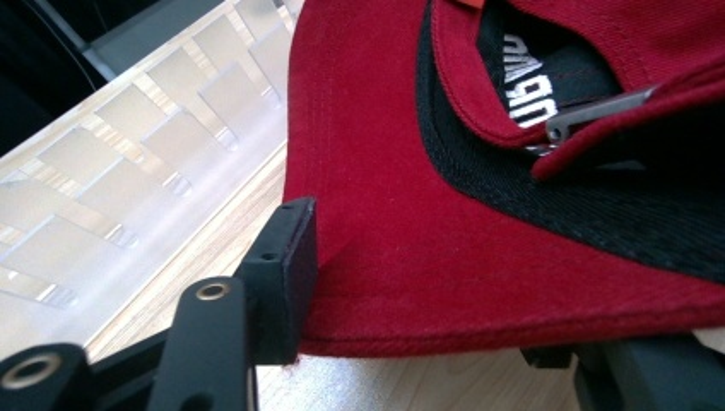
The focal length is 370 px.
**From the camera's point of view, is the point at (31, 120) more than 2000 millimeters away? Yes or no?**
No.

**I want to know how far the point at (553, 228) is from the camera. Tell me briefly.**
Close to 91 millimeters.

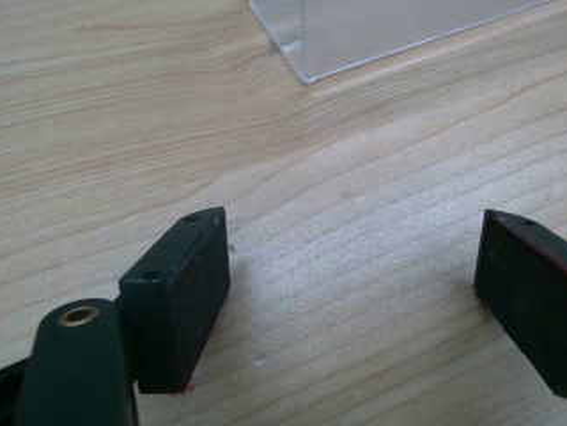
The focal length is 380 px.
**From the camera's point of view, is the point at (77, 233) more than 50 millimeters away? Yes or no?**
Yes.

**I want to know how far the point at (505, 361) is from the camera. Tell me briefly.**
Close to 91 millimeters.

